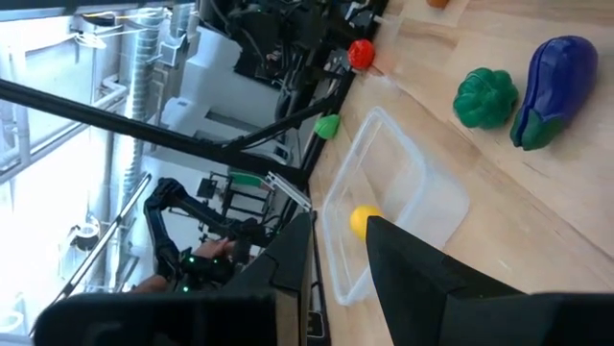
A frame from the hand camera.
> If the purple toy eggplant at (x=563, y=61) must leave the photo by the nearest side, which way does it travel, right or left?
Right
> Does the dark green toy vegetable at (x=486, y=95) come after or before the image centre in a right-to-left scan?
Before
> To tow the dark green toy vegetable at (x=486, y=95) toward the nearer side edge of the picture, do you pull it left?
No
